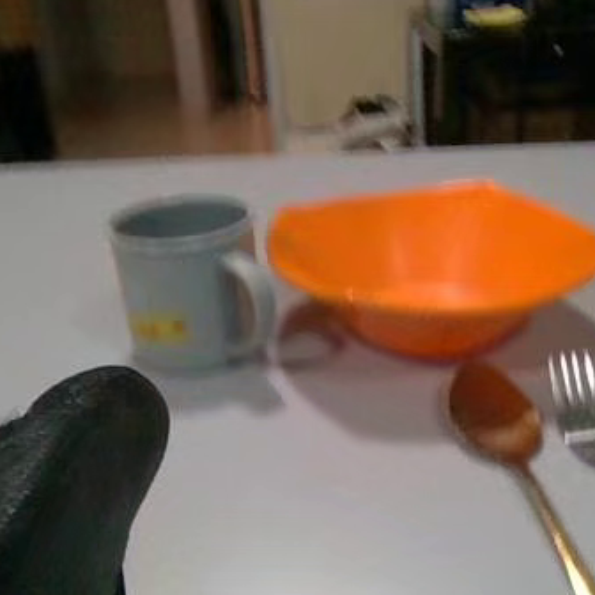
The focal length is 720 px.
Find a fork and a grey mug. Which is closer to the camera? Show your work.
Fork: pixel (585, 420), depth ≈ 32.9 cm
Grey mug: pixel (195, 291), depth ≈ 37.3 cm
Compare the depths: 32.9 < 37.3
Closer: fork
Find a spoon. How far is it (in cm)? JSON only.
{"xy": [494, 415], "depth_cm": 34.1}
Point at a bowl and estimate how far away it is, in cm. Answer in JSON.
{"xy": [436, 270], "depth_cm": 47.5}
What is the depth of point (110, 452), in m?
0.082
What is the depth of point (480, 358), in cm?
39.9
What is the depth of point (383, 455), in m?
0.331
